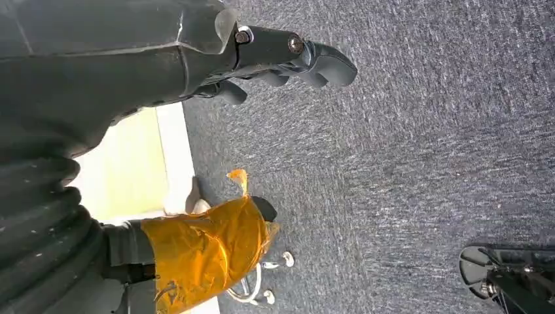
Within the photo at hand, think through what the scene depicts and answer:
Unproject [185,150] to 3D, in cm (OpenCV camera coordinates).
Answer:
(-40.3, -3.2, 116.5)

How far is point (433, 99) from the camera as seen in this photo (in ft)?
1.577

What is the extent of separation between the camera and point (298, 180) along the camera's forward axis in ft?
2.409

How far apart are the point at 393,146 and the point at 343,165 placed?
123mm

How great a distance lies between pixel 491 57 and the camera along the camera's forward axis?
0.417 metres

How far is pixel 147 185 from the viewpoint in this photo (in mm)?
1105

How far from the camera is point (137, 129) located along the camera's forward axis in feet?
3.666

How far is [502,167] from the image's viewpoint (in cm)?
42.3

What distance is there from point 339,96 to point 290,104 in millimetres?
150

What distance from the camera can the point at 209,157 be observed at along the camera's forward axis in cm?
104.1

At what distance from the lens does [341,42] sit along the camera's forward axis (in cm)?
59.7

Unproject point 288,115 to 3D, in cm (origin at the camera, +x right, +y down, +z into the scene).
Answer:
(1.7, -11.2, 73.2)

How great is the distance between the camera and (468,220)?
464mm

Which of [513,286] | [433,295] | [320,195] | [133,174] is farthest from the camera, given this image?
[133,174]

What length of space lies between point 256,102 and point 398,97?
0.419 meters

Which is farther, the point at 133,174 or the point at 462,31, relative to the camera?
the point at 133,174

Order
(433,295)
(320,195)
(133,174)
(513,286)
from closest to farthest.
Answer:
(513,286) → (433,295) → (320,195) → (133,174)

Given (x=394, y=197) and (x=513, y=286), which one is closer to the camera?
(x=513, y=286)

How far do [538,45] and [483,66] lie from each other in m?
0.062

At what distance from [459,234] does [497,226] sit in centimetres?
5.8

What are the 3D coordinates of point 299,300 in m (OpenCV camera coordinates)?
(0.047, 0.398, 0.782)

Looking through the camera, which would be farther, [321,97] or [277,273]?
[277,273]

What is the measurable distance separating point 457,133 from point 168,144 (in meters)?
1.025
